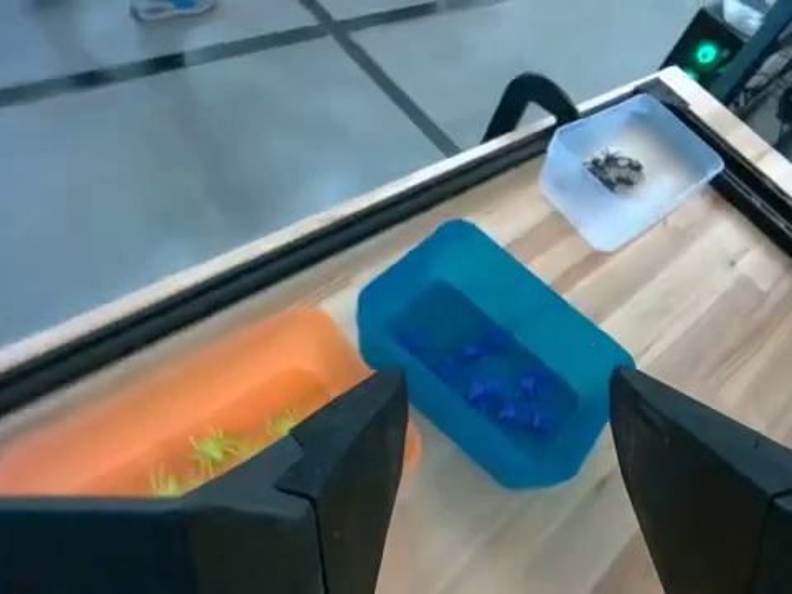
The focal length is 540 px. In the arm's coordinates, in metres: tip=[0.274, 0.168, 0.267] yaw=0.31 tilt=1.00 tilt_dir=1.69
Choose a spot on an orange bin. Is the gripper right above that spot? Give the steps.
Orange bin: at (174, 429)
Spot straight below the gripper: (355, 588)
Offset right in the picture ~ -0.126 m
Offset up in the picture ~ 0.085 m
Picture right, in the arm's axes = (cos(yaw), sin(yaw)) = (cos(0.31), sin(0.31)) = (0.952, 0.305)
Picture up, in the arm's axes = (-sin(yaw), cos(yaw)) = (-0.305, 0.952)
Move = offset right * picture right + offset up * picture up = -0.126 * (0.952, 0.305) + 0.085 * (-0.305, 0.952) = (-0.146, 0.042) m
Goal = tip + move = (0.274, 0.168) + (-0.146, 0.042) = (0.128, 0.210) m
Length of the move = sqrt((-0.146)**2 + 0.042**2) = 0.152 m
Lined up (within 0.02 m)? 0.152 >= 0.02, so no
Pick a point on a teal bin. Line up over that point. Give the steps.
Teal bin: at (507, 362)
Spot straight below the gripper: (355, 588)
Offset right in the picture ~ 0.105 m
Offset up in the picture ~ 0.170 m
Picture right, in the arm's axes = (cos(yaw), sin(yaw)) = (cos(0.31), sin(0.31)) = (0.952, 0.305)
Picture up, in the arm's axes = (-sin(yaw), cos(yaw)) = (-0.305, 0.952)
Move = offset right * picture right + offset up * picture up = 0.105 * (0.952, 0.305) + 0.170 * (-0.305, 0.952) = (0.048, 0.194) m
Goal = tip + move = (0.274, 0.168) + (0.048, 0.194) = (0.322, 0.362) m
Length of the move = sqrt(0.048**2 + 0.194**2) = 0.200 m
Already lined up (within 0.02 m)? 0.200 >= 0.02, so no
